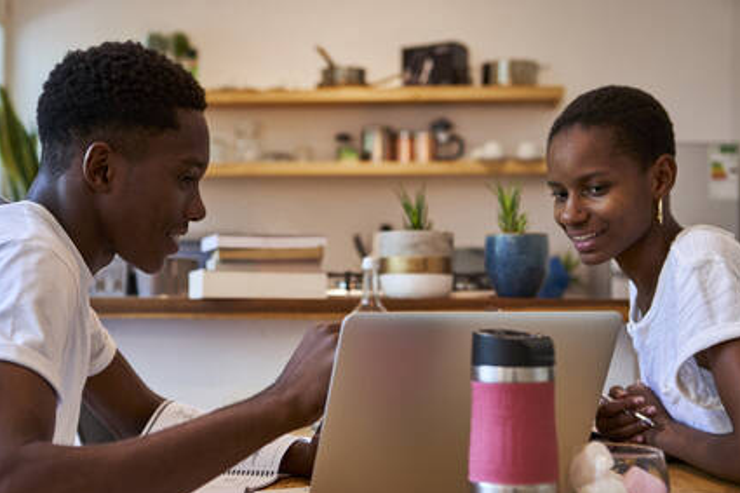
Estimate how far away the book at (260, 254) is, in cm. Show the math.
Edge pixels: (209, 255), (324, 253)
Actual span ≈ 26.1 cm
Span in pixels = √((324 − 209)² + (255 − 253)²) = 115 px
Focal length ≈ 880 px
Depth = focal length × actual span ÷ span in pixels = 880 × 26.1 ÷ 115 = 199.7 cm
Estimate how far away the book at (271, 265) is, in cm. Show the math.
Edge pixels: (206, 264), (322, 267)
Actual span ≈ 26.6 cm
Span in pixels = √((322 − 206)² + (267 − 264)²) = 116 px
Depth = focal length × actual span ÷ span in pixels = 880 × 26.6 ÷ 116 = 201.8 cm
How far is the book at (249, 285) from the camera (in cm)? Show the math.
Edge pixels: (188, 283), (328, 283)
Actual span ≈ 32.3 cm
Span in pixels = 328 − 188 = 140 px
Depth = focal length × actual span ÷ span in pixels = 880 × 32.3 ÷ 140 = 203.0 cm
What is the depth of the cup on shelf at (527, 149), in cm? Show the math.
Edge pixels: (515, 152), (542, 152)
Actual span ≈ 11.9 cm
Span in pixels = 542 − 515 = 27 px
Depth = focal length × actual span ÷ span in pixels = 880 × 11.9 ÷ 27 = 387.9 cm
